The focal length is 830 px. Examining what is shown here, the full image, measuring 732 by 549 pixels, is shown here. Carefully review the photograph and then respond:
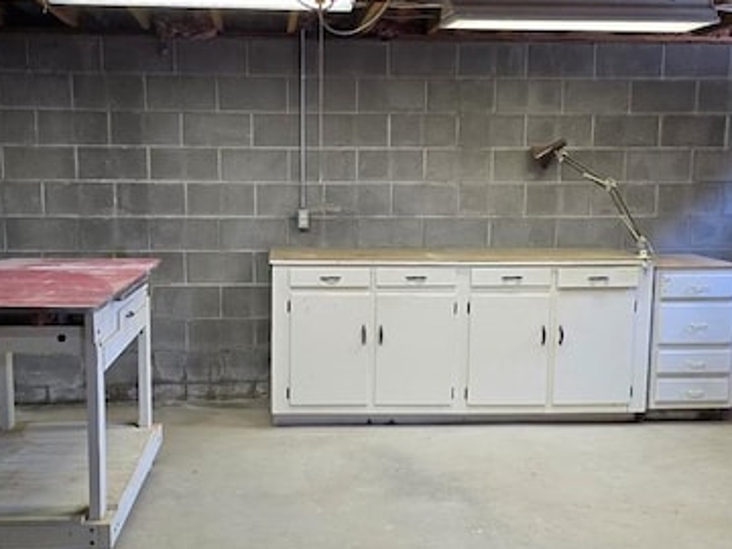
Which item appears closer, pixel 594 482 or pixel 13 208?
pixel 594 482

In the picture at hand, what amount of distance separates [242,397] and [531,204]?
2.15m

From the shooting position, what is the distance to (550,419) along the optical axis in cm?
482

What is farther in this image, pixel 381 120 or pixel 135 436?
pixel 381 120

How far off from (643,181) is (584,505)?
2.45 meters

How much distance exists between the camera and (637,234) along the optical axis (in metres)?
4.95

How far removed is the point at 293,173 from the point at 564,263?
1.66m

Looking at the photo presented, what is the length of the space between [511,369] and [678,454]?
37.2 inches

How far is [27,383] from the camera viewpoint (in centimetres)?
489

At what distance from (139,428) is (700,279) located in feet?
10.4

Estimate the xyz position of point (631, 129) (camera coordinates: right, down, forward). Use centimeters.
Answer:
(162, -89, 528)

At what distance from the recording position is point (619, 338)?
4768 millimetres

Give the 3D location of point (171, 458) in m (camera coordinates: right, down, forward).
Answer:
(-0.96, 0.91, 3.99)

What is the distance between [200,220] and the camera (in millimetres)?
4962

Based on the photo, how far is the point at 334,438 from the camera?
443 centimetres

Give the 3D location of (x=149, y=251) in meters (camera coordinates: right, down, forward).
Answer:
(-1.31, -0.14, 4.95)

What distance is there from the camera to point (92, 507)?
9.11 ft

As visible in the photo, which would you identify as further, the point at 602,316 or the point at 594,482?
the point at 602,316

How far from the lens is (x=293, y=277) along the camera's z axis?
14.8 feet

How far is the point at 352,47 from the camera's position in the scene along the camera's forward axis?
4996 millimetres

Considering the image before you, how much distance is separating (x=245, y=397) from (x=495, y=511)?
2.10m
